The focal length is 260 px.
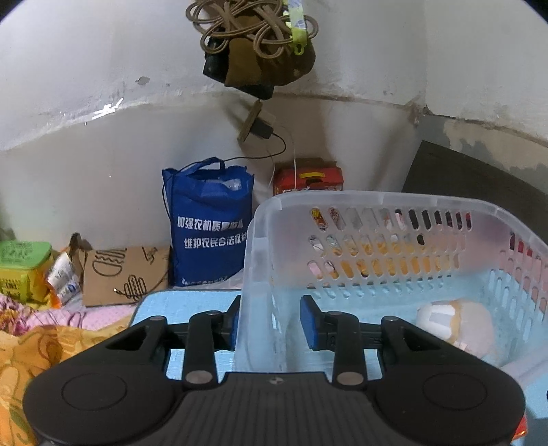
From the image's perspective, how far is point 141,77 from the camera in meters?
0.55

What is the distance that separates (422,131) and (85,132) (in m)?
1.38

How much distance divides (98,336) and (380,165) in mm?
1203

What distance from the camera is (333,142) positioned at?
901 millimetres

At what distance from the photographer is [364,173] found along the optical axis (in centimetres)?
102.5

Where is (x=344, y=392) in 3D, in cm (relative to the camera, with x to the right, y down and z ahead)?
(1.8, 3.8, 5.5)

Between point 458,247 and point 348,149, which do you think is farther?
point 348,149

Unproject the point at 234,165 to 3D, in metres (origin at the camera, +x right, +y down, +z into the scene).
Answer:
(-0.125, -0.254, 0.802)

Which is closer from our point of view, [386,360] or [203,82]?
[386,360]

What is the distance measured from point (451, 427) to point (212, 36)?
656mm

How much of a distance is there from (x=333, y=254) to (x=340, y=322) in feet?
0.43

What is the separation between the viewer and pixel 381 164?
3.385 ft

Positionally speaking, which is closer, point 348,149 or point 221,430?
point 221,430

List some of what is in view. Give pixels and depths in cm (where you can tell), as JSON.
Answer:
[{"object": "clear plastic basket", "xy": [384, 202]}, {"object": "light blue mat", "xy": [178, 302], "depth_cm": 28.7}, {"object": "red box", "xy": [308, 176], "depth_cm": 88.6}, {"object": "soft cream toy", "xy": [455, 324]}, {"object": "blue bag", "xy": [209, 223], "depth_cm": 69.2}]

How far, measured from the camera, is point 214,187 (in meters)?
0.67

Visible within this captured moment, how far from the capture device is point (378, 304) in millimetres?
232

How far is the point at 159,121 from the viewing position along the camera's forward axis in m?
0.64

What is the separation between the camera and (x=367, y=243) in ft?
0.71
